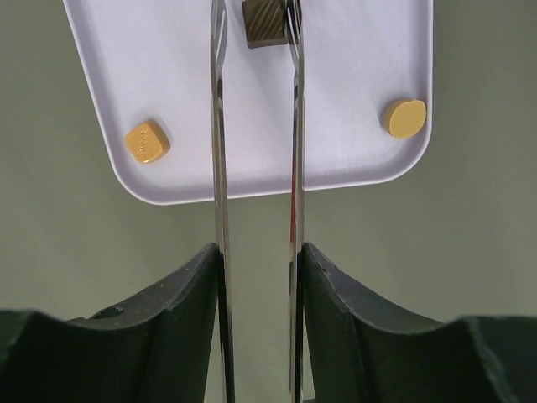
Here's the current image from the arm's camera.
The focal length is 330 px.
Tell me whether the white tray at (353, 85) is left or right of the end effector. -> Looks like right.
Would moving the gripper 6 cm in its pointing direction leave it still before the white tray? -> yep
After a 22 cm push forward along its pointing axis, is the end effector still shy of the dark brown chocolate? -> nope
By how much, and which way, is the dark brown chocolate off to the side of the gripper? -> That's 0.2 cm right.
